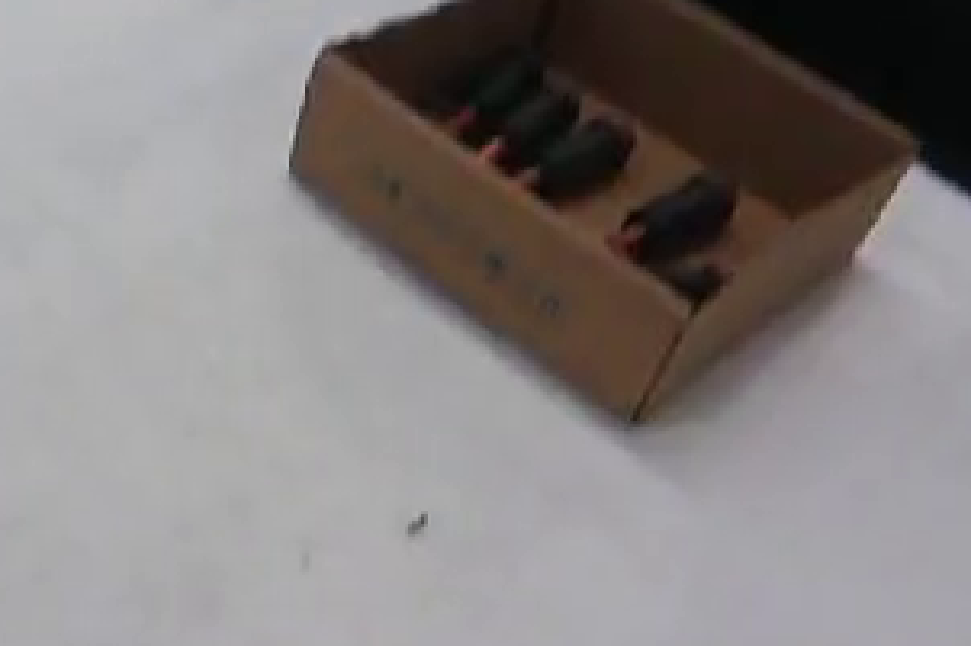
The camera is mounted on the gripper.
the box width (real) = 16.6 cm
